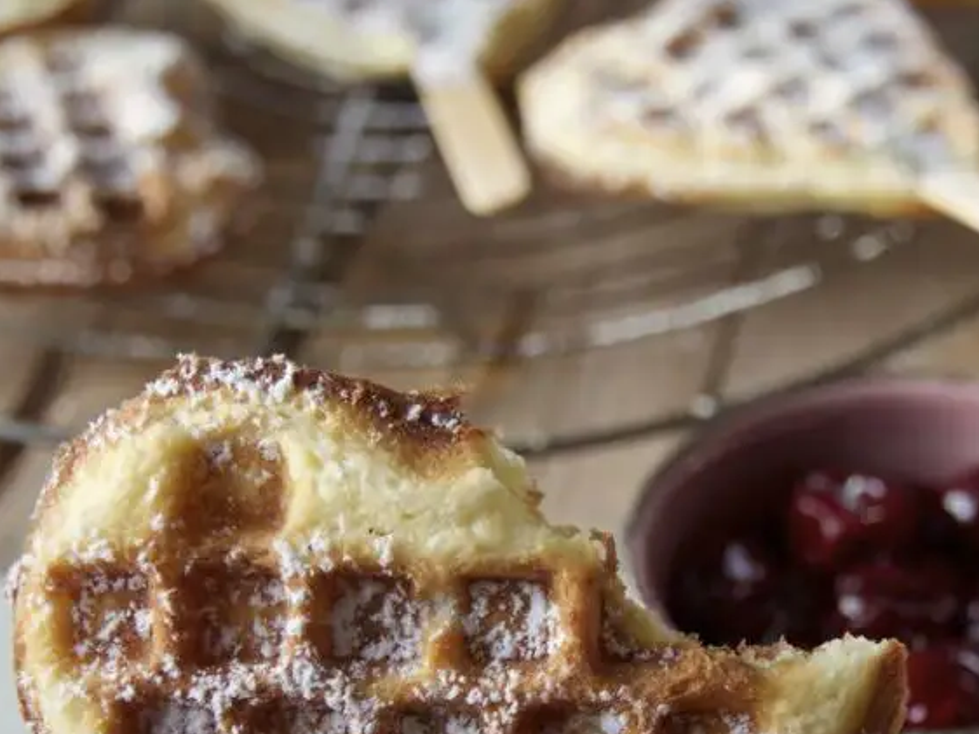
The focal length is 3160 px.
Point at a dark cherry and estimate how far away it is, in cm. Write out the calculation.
Pixel: (749, 598)
Opposite edges: (676, 583), (826, 611)
Apparent span = √((826 − 676)² + (611 − 583)²) = 153 px
Physical span ≈ 2.2 cm
Depth = focal length × physical span / apparent span = 3160 × 2.2 / 153 = 45.4 cm
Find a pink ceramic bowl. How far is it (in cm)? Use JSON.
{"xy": [929, 443], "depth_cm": 48.0}
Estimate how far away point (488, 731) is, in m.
0.32
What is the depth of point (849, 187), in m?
0.59
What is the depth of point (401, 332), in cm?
58.9
